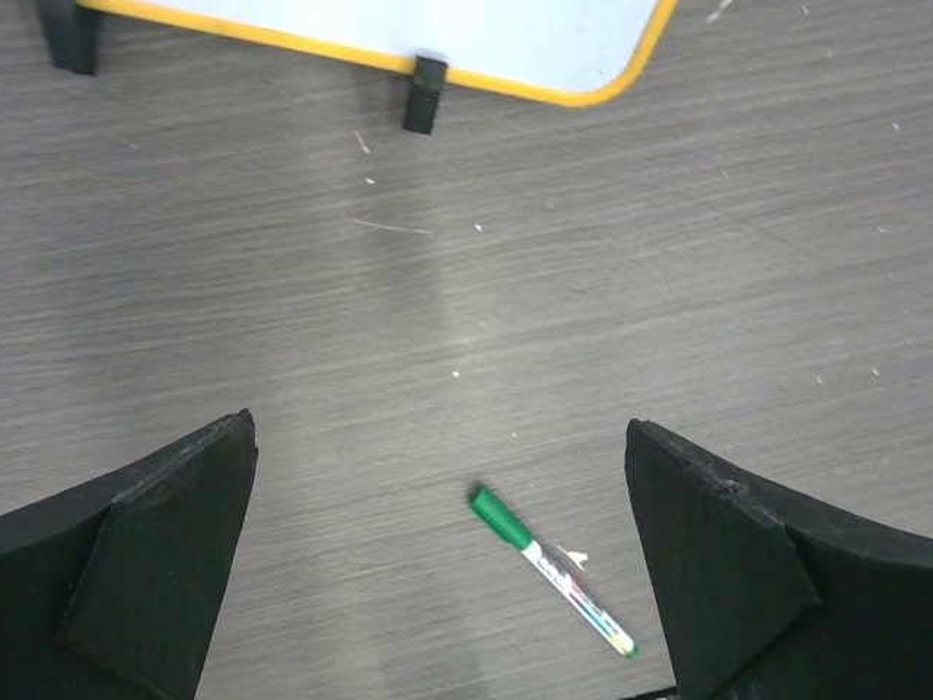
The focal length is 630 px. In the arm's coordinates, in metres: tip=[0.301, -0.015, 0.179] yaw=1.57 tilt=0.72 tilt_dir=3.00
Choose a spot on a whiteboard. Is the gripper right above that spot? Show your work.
Whiteboard: pixel (559, 51)
Spot straight below the gripper: (399, 337)
Gap right in the image ≈ 0.060 m
Gap up in the image ≈ 0.119 m
Image right, in the arm's axes = (cos(yaw), sin(yaw)) = (cos(1.57), sin(1.57)) = (0.001, 1.000)
Image up, in the arm's axes = (-sin(yaw), cos(yaw)) = (-1.000, 0.001)
Move = gap right × image right + gap up × image up = 0.060 × (0.001, 1.000) + 0.119 × (-1.000, 0.001) = (-0.119, 0.060) m
Target = tip + move = (0.301, -0.015) + (-0.119, 0.060) = (0.182, 0.045) m
Distance to move = √((-0.119)² + 0.060²) = 0.133 m
Lined up (within 0.02 m)? 0.133 ≥ 0.02, so no
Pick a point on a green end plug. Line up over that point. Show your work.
Green end plug: pixel (489, 509)
Spot straight below the gripper: (399, 337)
Gap right in the image ≈ 0.046 m
Gap up in the image ≈ -0.091 m
Image right, in the arm's axes = (cos(yaw), sin(yaw)) = (cos(1.57), sin(1.57)) = (0.001, 1.000)
Image up, in the arm's axes = (-sin(yaw), cos(yaw)) = (-1.000, 0.001)
Move = gap right × image right + gap up × image up = 0.046 × (0.001, 1.000) + (-0.091) × (-1.000, 0.001) = (0.091, 0.046) m
Target = tip + move = (0.301, -0.015) + (0.091, 0.046) = (0.392, 0.031) m
Distance to move = √(0.091² + 0.046²) = 0.102 m
Lined up to begin with (within 0.02 m)? 0.102 ≥ 0.02, so no
